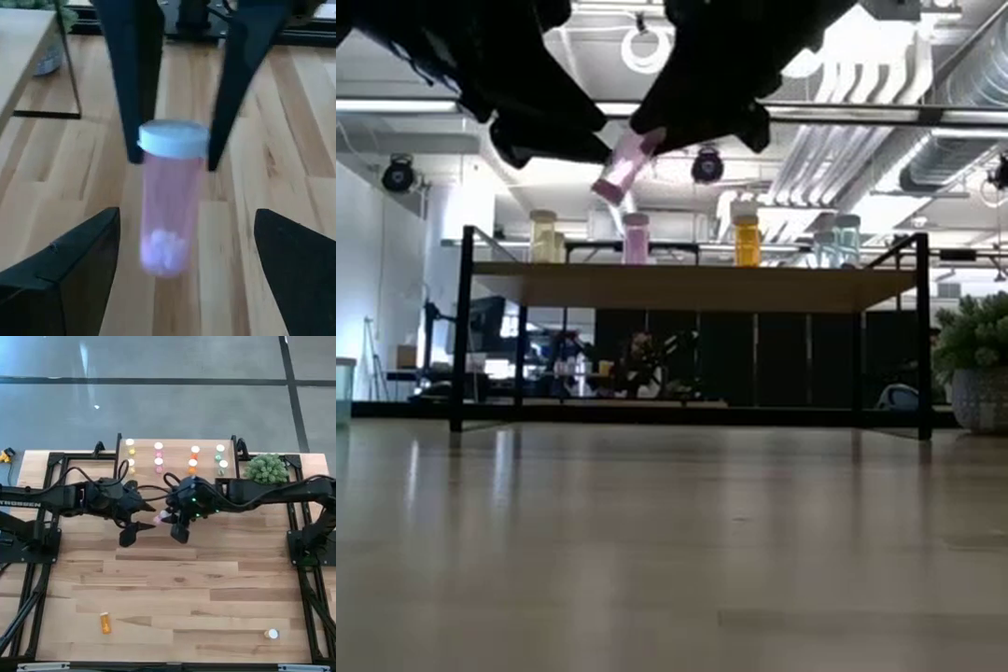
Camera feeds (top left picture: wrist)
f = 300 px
**Question:** In gripper-forward terms, how far away is the pink medicine bottle at (169, 201) from the tips? Tell me briefly.
**Answer:** Still 1.1 cm.

**Question:** Determine the left-right offset of the pink medicine bottle at (169, 201) from the fingertips. Answer in a sentence.
**Answer:** I'd say 0.9 cm to the left.

